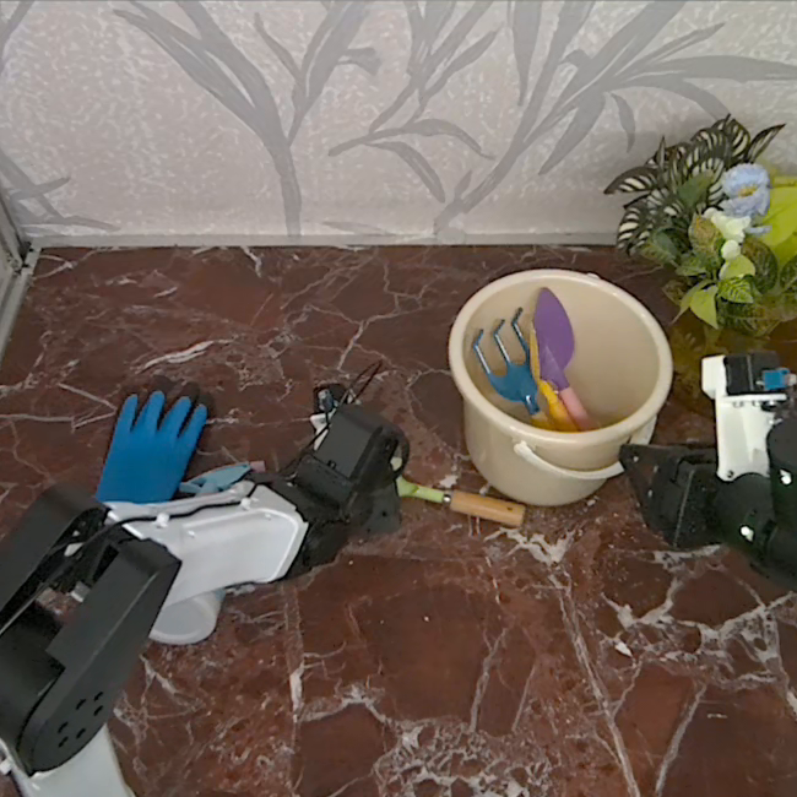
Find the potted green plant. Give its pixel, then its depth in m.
(757, 253), 0.922 m
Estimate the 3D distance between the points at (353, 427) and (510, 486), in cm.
29.1
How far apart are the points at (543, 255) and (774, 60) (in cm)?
36.6
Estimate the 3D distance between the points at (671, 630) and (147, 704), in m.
0.511
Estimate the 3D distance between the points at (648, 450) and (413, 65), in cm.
57.9
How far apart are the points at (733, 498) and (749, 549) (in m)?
0.037
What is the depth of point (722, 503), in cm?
64.2
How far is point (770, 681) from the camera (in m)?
0.864
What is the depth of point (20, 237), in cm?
124.5
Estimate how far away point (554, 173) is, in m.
1.193
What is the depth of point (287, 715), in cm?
84.1
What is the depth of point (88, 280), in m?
1.194
